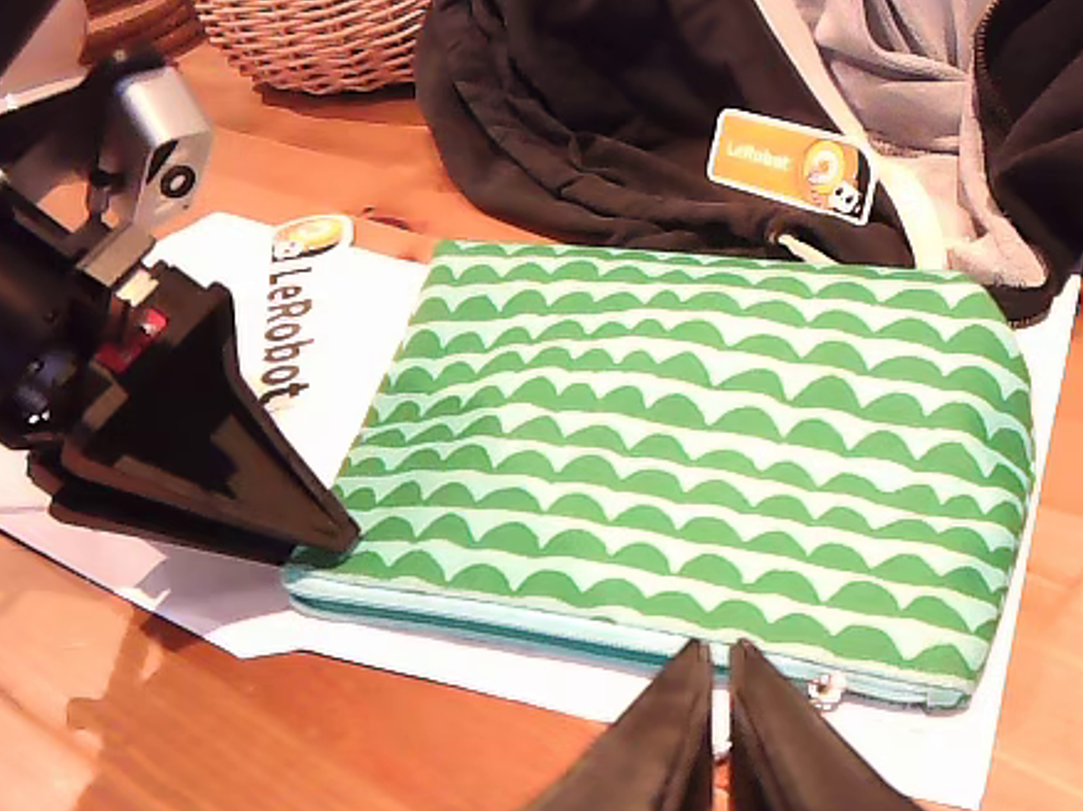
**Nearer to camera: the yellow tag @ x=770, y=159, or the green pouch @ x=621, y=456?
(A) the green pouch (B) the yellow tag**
A

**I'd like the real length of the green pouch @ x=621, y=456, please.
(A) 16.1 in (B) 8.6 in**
B

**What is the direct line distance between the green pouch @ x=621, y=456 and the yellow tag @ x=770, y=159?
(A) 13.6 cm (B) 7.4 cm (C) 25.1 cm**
C

